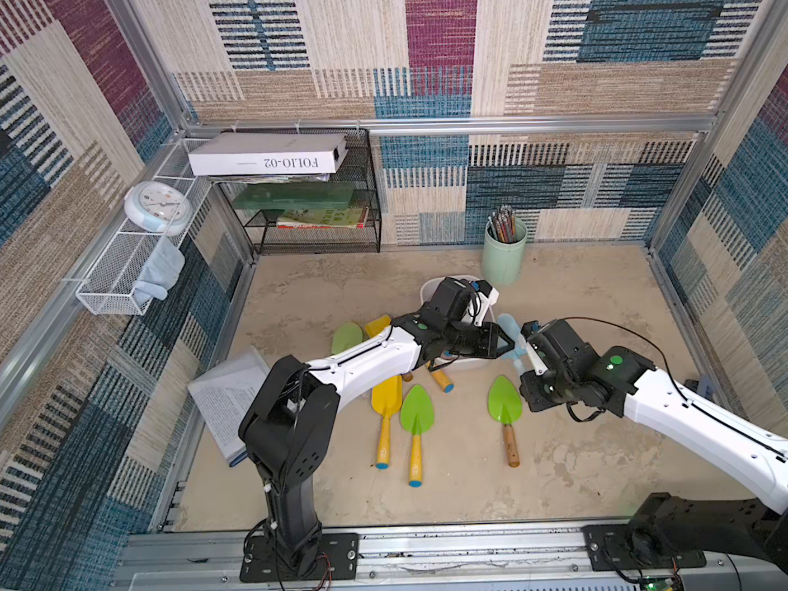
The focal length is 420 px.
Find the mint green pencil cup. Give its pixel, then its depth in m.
(501, 259), 1.080 m
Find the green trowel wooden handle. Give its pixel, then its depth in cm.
(504, 403), 92.4 cm
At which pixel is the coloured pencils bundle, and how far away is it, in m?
(502, 220), 1.047 m
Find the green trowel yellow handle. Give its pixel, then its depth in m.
(417, 413), 0.918 m
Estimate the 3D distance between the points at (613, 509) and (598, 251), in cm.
69.6
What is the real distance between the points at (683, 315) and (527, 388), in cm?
66.5
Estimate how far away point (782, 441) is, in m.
0.451
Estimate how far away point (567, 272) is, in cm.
117.5
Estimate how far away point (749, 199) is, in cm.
89.3
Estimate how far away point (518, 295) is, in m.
1.142
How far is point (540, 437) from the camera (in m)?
0.884
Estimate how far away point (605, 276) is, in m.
1.160
